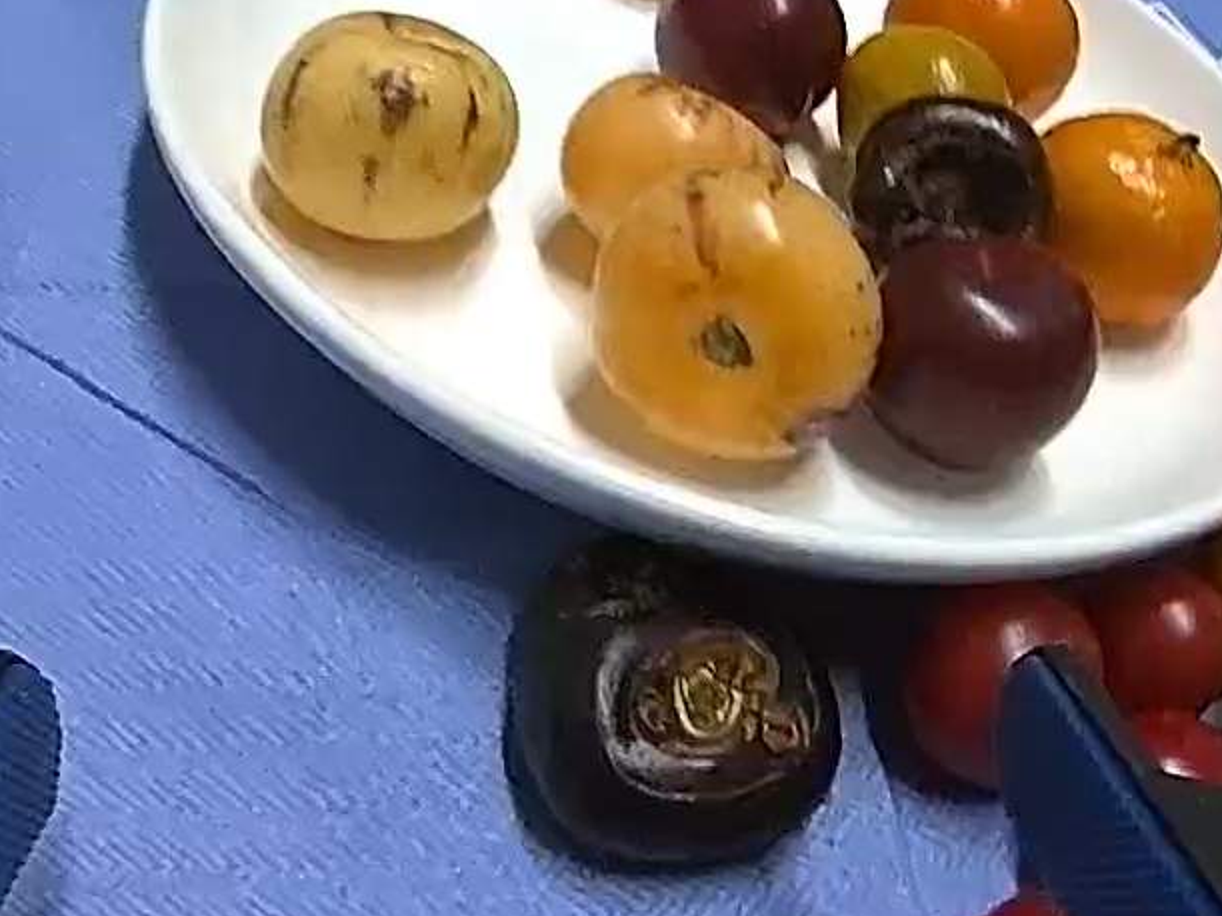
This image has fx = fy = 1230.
**Is the width of the tan round fruit located at (385, 127) smaller than 6.4 cm?**
yep

**Which lateral direction should the tan round fruit located at (385, 127) be displaced in so that it is horizontally centred in the frame, the camera remaining stationary?**
right

